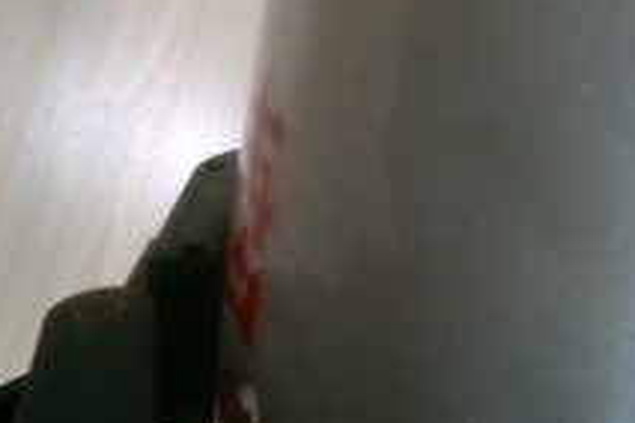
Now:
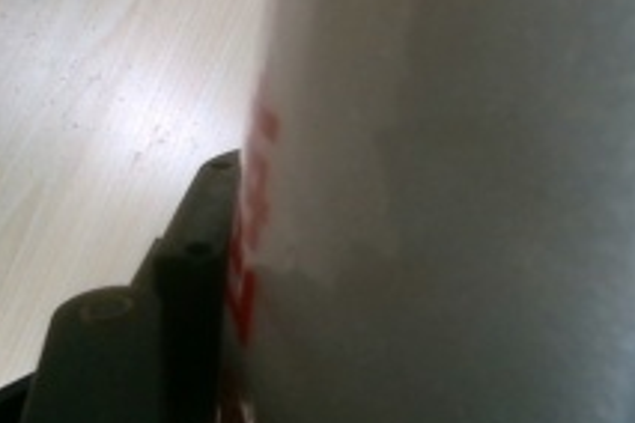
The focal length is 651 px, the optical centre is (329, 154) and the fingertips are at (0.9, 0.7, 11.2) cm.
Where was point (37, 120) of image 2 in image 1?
[99, 161]
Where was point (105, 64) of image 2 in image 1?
[155, 98]
